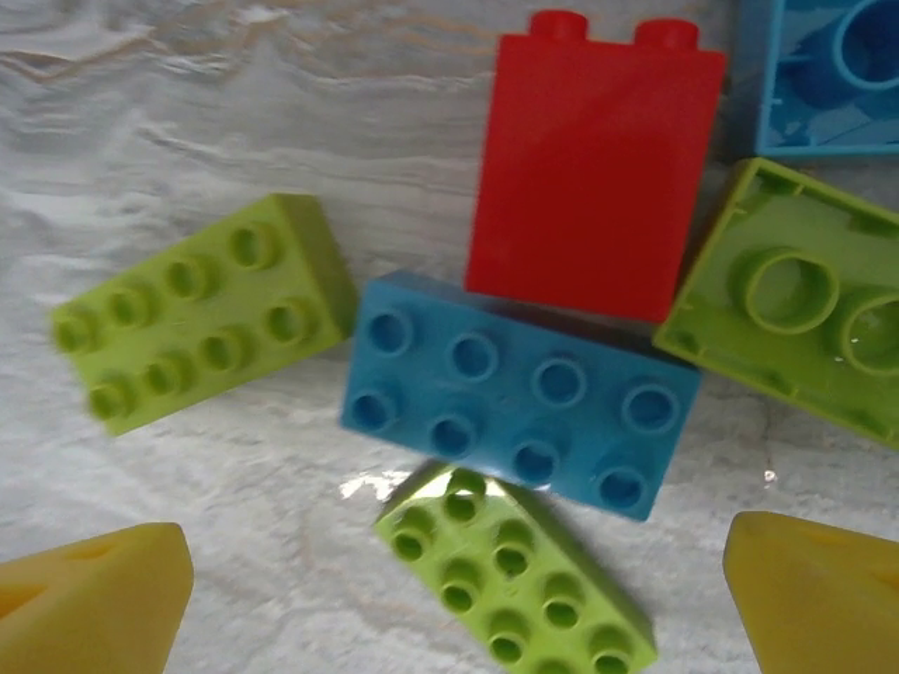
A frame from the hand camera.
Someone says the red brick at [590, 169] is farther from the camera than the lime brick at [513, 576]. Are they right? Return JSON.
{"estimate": "no"}
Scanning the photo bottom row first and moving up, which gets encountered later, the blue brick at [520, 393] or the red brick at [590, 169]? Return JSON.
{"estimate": "the red brick"}
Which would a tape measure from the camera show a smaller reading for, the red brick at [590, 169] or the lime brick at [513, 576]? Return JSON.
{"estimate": "the red brick"}
